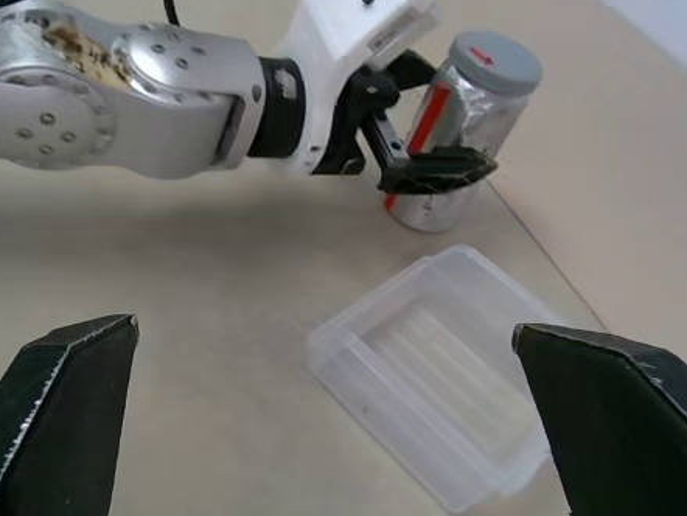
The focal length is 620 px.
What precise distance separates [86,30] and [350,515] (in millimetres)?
230

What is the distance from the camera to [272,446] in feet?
0.919

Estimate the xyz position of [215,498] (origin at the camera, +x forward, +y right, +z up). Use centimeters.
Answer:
(25.5, -5.4, -10.2)

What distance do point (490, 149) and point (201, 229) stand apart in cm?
17.3

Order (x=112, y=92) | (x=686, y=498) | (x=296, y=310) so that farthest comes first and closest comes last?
(x=296, y=310), (x=112, y=92), (x=686, y=498)

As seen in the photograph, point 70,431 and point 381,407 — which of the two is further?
point 381,407

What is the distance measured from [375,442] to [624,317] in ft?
0.693

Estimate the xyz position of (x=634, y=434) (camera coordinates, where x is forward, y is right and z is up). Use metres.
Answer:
(0.075, 0.034, -0.021)

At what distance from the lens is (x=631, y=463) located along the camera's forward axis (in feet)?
0.250

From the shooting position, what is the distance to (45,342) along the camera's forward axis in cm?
7.4

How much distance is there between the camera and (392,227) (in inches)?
16.02

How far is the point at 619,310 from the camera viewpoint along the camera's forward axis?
0.423 metres

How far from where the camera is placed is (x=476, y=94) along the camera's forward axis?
0.338m

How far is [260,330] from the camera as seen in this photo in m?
0.320

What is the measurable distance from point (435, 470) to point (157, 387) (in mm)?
133

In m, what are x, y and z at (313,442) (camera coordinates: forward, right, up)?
(0.288, -0.015, -0.086)

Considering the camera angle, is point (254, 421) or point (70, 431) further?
point (254, 421)

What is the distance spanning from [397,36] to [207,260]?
0.151 m

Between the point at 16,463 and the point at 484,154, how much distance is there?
33.4cm

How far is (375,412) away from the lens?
0.959 feet

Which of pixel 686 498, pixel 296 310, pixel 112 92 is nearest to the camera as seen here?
pixel 686 498

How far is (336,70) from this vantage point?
27.6 centimetres
